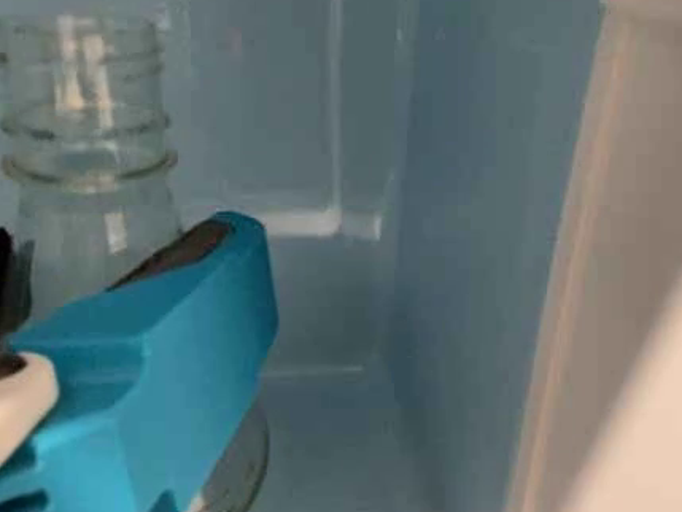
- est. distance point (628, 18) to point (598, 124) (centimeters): 1.6
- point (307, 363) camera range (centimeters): 22.7
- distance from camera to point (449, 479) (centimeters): 17.3
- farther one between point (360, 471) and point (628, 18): point (360, 471)
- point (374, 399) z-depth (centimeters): 20.8
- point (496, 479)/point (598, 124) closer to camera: point (598, 124)
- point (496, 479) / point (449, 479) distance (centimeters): 2.7
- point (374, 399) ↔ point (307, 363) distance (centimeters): 2.9
